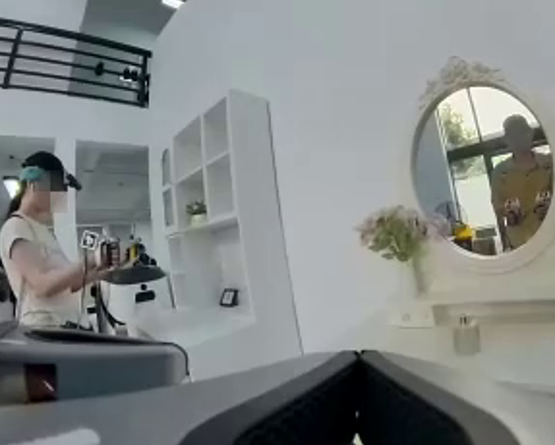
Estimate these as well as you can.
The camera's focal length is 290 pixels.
Estimate depth: the container @ (467, 335). Roughly is fine.

55 centimetres

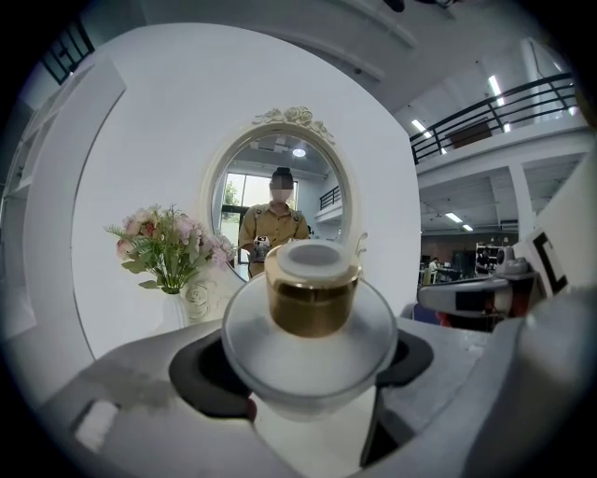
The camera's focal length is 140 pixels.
Estimate depth: the spot at pixel (235, 155). Roughly is fine.

39 centimetres

